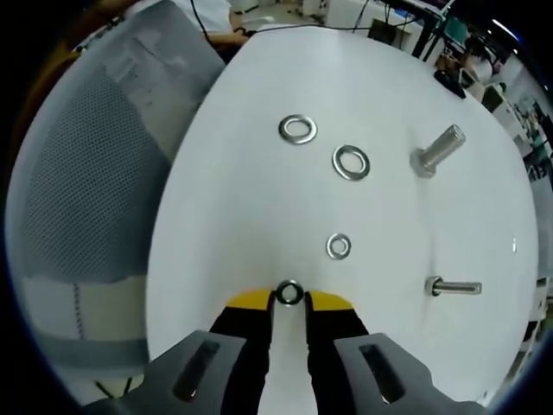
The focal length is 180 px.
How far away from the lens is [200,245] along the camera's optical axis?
131mm

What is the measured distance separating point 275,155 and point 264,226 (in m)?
0.06

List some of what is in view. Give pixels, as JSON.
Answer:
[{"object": "mesh chair", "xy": [96, 173]}, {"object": "large bolt", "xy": [436, 151]}]

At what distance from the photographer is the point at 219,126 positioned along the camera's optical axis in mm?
162

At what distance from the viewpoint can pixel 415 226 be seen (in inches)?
5.23

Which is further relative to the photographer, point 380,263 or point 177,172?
point 177,172

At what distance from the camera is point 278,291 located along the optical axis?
12.1 centimetres

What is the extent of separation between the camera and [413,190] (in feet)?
0.47

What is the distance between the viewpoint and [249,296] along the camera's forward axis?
93 mm

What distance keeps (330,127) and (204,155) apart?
0.12 meters

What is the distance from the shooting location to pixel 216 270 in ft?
0.41

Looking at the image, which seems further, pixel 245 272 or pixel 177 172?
pixel 177 172

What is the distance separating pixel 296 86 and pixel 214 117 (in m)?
0.10

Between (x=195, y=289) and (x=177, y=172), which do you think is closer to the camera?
(x=195, y=289)

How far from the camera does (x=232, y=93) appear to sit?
0.18m

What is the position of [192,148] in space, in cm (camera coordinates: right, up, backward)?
(-8.8, 6.2, -15.6)

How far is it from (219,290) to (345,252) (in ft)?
0.32

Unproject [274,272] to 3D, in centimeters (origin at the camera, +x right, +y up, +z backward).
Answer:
(-0.6, -4.3, -12.5)
